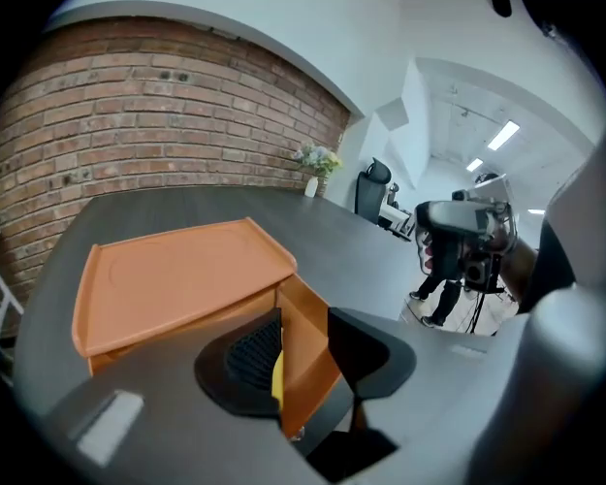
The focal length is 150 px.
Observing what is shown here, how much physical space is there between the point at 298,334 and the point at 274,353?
4.40 inches

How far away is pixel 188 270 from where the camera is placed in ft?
0.447

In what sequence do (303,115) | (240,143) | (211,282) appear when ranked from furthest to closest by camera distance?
(303,115) > (240,143) > (211,282)

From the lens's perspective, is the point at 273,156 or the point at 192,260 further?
the point at 273,156

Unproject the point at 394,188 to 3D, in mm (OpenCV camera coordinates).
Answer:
(1718, -1017, 2410)

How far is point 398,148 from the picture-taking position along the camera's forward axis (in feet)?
5.152

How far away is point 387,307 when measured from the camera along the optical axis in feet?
0.876

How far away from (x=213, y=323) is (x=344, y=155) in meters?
1.232

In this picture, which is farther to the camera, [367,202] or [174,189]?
[367,202]

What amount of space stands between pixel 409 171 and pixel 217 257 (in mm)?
3513

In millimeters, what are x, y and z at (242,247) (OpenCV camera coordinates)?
(-84, 7, 196)

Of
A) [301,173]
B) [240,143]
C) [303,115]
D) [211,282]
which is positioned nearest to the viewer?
[211,282]

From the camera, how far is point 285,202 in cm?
64.9

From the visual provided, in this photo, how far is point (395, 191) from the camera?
2.437m

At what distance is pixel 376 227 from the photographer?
73.0 centimetres

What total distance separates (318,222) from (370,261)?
24.0 centimetres

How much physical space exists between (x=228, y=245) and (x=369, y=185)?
115.6 centimetres

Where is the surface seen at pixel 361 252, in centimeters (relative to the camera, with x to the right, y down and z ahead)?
(18.2, 3.2, 43.9)

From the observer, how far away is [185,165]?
46.0 cm

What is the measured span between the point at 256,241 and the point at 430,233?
0.218 meters

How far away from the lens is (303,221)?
515 mm

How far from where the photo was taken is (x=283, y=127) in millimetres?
656

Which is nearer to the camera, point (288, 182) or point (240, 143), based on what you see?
point (240, 143)
